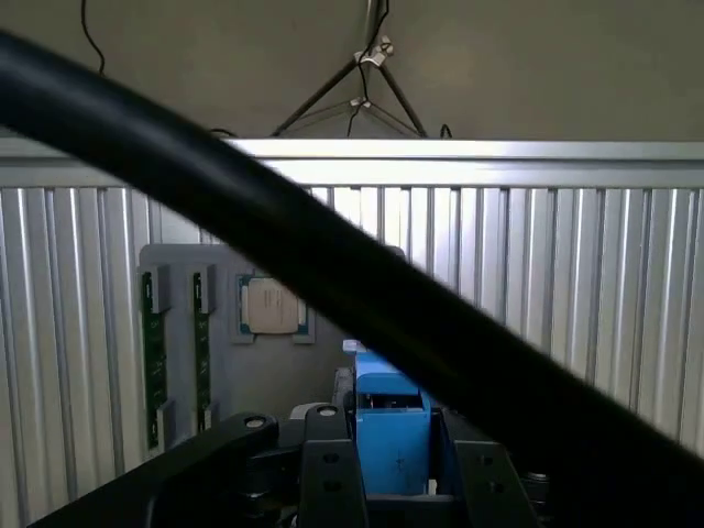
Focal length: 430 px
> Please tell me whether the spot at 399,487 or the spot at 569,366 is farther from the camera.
The spot at 569,366
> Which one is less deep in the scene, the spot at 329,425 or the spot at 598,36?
The spot at 329,425
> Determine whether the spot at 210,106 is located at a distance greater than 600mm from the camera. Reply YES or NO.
YES
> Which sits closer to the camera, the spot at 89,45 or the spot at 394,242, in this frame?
The spot at 394,242
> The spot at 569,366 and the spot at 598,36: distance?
~1195mm
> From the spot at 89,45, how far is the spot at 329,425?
~1377mm
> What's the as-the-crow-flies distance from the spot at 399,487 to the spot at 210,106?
~1200mm
